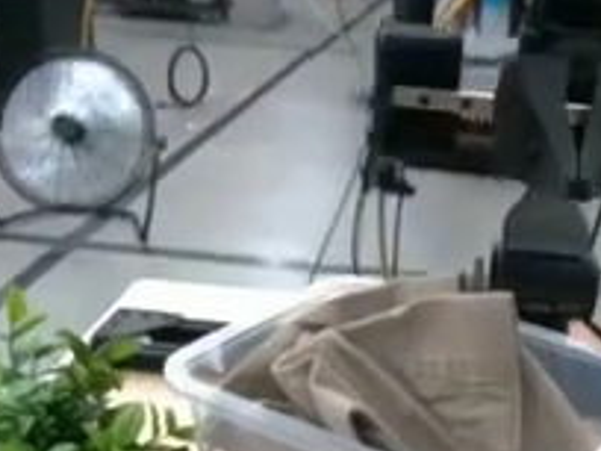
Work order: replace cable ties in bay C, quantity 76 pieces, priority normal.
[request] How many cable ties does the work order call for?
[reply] 76 pieces
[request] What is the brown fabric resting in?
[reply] A clear plastic bin
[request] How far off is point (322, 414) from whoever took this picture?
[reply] About 0.591 m from the camera.
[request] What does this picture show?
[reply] A workspace with brown fabric in a clear plastic bin, green leaves in the corner, a round floor fan and some dark equipment with cables.
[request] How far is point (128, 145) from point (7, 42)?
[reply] approx 0.813 m
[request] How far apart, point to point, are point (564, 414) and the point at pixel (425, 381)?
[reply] My estimate is 0.092 m.
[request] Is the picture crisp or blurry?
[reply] Blurry
